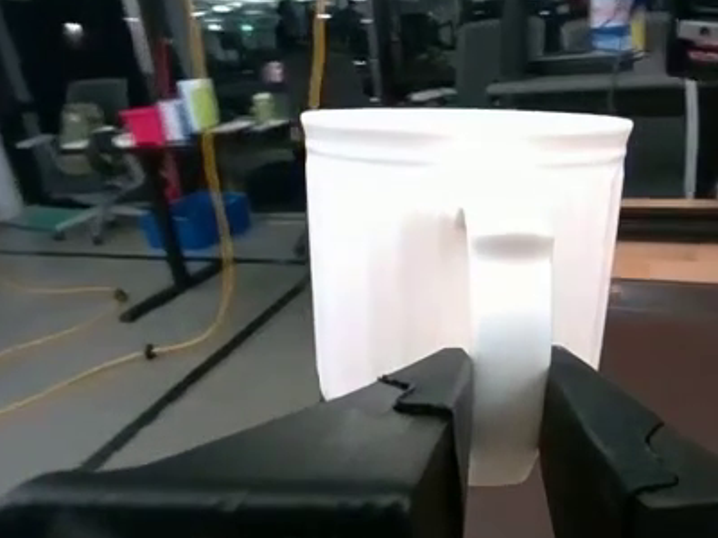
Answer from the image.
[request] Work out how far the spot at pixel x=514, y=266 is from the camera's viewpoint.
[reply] 10 centimeters.
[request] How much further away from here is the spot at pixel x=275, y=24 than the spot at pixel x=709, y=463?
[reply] 381 centimeters.
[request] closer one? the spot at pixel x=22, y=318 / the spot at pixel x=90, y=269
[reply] The spot at pixel x=22, y=318.
